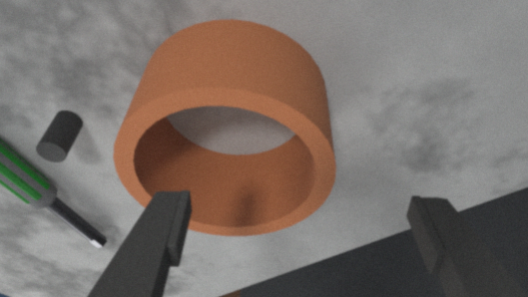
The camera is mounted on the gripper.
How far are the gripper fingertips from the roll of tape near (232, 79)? The gap from the gripper tips to the roll of tape near (232, 79) is around 5.2 cm.
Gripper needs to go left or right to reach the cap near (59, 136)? With the gripper as reference, the cap near (59, 136) sits to the left.
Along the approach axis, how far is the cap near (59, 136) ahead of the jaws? Measured along the approach axis, the fingertips are short of the cap near (59, 136) by 8.0 cm.
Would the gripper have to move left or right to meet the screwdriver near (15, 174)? To grasp the screwdriver near (15, 174), the jaws have to slide left.
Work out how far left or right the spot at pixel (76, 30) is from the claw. Centering the tool tip on the spot at pixel (76, 30) calls for a sideways translation of 9.5 cm left.
